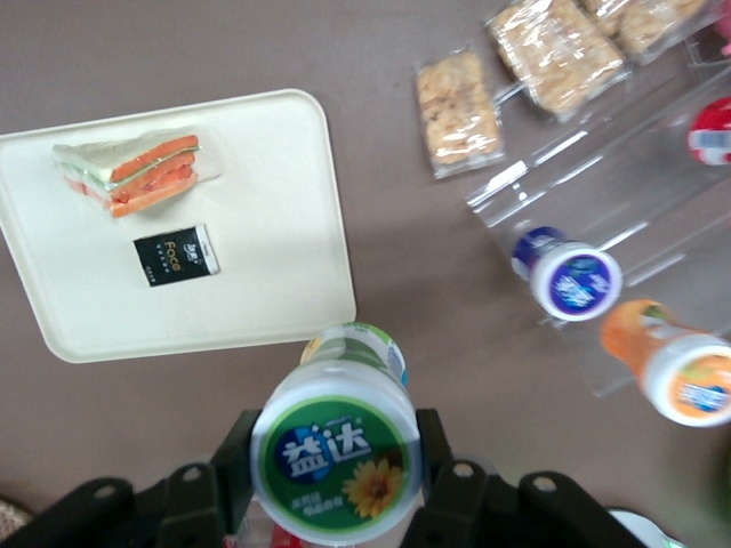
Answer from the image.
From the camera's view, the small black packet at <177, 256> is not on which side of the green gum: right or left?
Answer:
right
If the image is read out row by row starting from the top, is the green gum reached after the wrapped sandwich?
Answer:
yes
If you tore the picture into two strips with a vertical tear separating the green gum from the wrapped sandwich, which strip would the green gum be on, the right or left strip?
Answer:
right
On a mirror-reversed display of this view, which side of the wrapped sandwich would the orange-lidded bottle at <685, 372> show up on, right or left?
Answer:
left
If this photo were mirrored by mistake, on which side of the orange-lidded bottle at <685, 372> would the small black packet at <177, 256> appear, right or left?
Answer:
right
